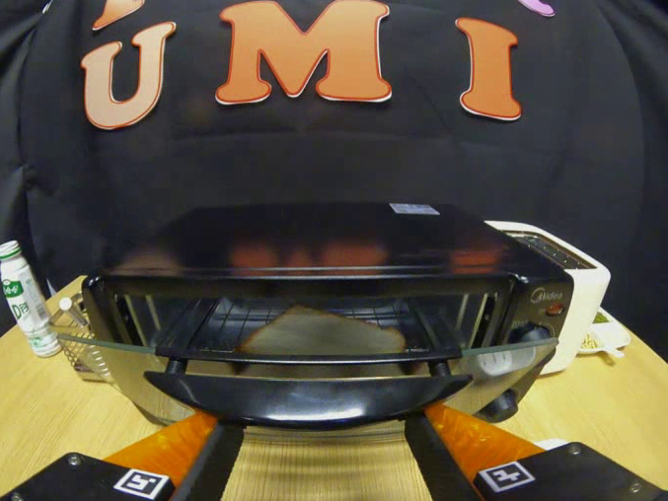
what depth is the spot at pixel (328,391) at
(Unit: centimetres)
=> 10.2cm, roughly.
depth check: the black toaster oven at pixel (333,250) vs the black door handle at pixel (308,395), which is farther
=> the black toaster oven
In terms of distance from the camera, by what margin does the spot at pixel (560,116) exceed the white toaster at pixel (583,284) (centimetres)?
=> Something like 31.7cm.
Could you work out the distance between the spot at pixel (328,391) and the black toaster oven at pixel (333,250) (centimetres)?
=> 10.8cm
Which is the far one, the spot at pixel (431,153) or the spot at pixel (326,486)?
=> My answer is the spot at pixel (431,153).
